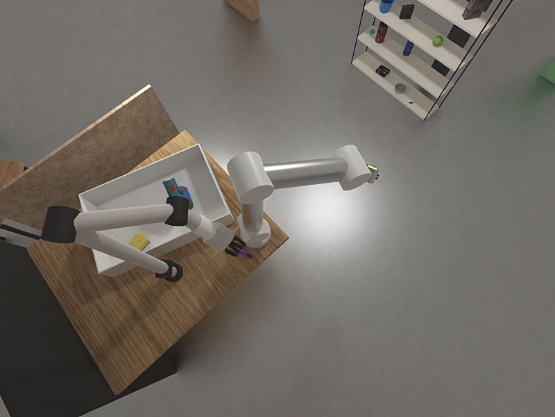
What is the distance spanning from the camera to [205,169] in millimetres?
1554

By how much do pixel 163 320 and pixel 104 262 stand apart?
369 millimetres

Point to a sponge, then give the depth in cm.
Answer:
(139, 242), 140.1 cm

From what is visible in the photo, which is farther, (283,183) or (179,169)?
(179,169)

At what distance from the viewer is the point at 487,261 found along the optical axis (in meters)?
1.99

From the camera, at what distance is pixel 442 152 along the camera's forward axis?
89.49 inches

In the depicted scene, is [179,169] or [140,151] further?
[140,151]

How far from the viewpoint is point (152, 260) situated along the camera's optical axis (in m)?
1.10

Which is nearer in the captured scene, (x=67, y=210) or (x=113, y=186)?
(x=67, y=210)

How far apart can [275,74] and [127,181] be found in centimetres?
168.0

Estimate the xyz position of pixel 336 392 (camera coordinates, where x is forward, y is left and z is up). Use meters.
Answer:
(1.779, -0.346, -1.070)

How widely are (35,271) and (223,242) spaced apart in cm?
104.6

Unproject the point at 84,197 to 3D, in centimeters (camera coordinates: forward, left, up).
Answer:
(143.8, 91.1, 5.1)

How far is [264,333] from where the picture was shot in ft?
6.26

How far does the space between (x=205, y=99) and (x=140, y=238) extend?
1.56 m

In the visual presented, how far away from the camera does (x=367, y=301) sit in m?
1.94

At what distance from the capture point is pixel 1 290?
3.700 ft

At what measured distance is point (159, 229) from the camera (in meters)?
1.46
